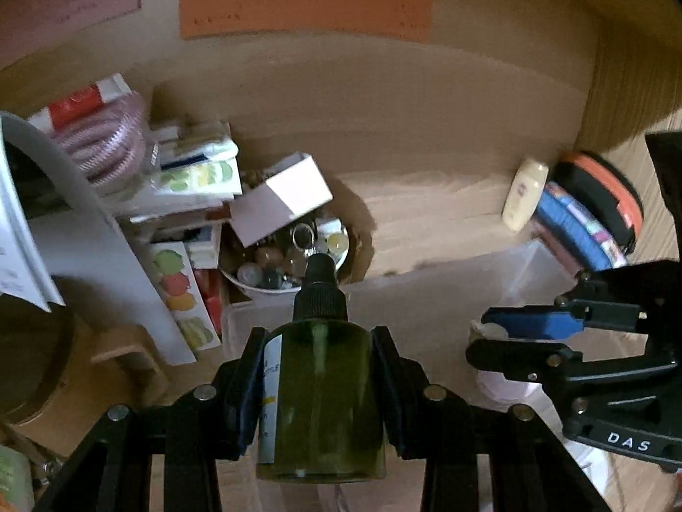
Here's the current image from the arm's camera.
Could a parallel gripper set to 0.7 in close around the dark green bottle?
no

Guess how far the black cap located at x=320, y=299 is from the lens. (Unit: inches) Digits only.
4.4

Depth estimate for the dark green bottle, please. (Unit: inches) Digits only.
2.8

